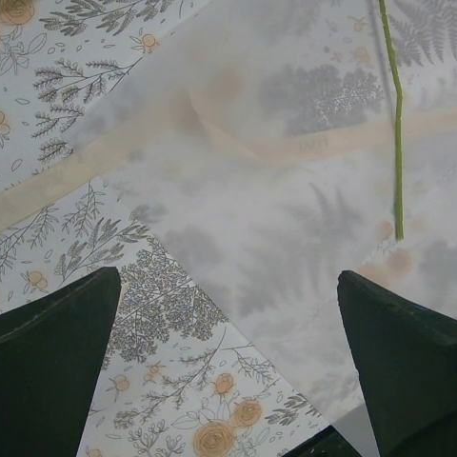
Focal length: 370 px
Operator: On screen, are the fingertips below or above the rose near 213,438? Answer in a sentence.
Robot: The fingertips appear above the rose near 213,438 in the photo.
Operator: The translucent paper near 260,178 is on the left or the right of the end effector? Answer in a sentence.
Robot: The answer is right.
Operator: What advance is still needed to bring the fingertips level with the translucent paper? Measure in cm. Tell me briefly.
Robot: About 17.7 cm, forward only.
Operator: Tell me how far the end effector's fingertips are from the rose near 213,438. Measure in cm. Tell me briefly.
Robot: My estimate: 27.1 cm.
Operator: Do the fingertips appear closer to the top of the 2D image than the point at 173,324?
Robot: Yes.
